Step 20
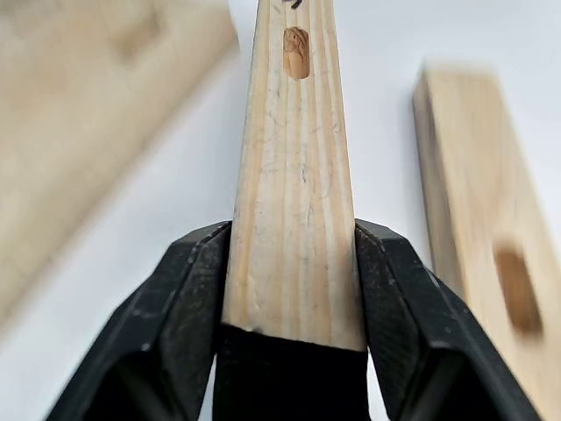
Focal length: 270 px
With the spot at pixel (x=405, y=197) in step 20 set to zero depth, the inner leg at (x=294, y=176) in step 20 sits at -42 millimetres.
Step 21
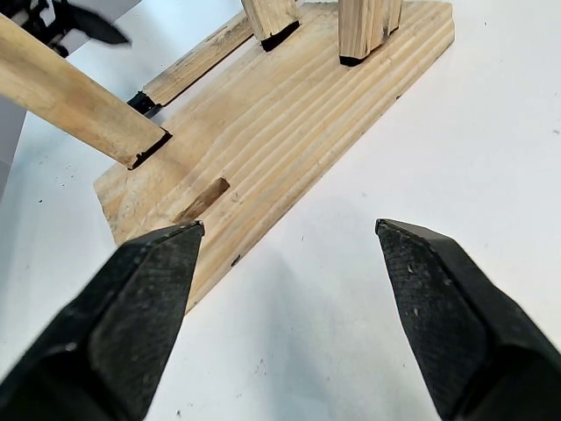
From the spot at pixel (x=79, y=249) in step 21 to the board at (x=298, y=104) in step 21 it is 204 millimetres.
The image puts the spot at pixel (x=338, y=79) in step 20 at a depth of 122 millimetres.
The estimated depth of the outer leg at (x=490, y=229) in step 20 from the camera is 111 millimetres.
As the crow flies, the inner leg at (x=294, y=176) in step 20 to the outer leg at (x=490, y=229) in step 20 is 85 millimetres.
